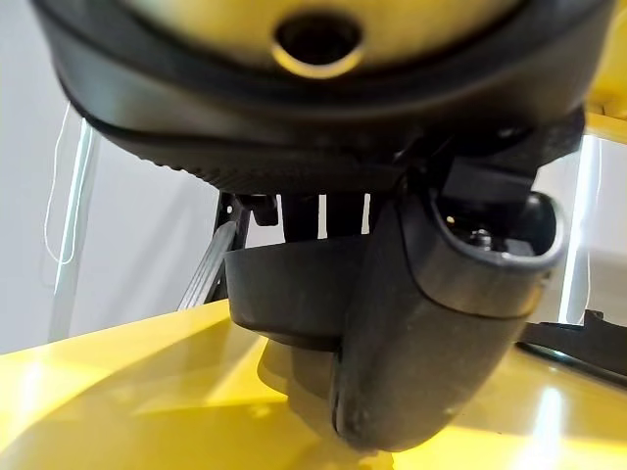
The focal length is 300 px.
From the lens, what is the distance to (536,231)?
0.06 metres

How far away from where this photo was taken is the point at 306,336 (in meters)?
0.09

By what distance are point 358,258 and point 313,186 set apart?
22mm

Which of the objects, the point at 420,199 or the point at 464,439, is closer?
the point at 420,199

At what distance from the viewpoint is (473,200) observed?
61mm

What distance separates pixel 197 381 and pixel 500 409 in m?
0.12

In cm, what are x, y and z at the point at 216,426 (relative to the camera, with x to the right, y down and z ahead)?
(-3.3, 5.2, 8.7)

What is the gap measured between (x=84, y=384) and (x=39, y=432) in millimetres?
25

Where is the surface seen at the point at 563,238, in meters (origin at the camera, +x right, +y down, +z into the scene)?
(0.046, -0.002, 0.058)

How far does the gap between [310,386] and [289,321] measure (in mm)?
31

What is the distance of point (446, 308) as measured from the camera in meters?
0.06

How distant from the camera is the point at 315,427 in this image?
0.09 m

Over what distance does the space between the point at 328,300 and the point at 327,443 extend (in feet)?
0.13

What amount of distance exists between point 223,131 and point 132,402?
9.1 centimetres

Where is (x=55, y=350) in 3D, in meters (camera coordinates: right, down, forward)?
(-0.105, 0.039, 0.114)

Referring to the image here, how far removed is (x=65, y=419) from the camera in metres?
0.08

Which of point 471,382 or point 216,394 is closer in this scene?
point 471,382

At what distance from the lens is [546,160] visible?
59 millimetres

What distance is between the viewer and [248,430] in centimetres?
8.8

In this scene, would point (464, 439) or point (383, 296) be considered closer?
point (383, 296)

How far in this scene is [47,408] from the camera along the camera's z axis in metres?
0.08
